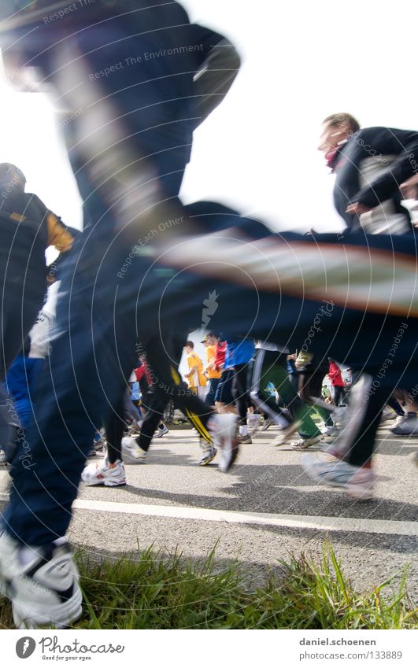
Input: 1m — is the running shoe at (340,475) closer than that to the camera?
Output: no
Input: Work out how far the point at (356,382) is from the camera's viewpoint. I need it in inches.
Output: 91.2
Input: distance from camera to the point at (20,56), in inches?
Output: 90.8
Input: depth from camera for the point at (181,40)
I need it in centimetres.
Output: 229.3
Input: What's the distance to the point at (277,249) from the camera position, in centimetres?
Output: 222.0
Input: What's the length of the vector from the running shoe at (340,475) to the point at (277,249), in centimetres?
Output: 85.5
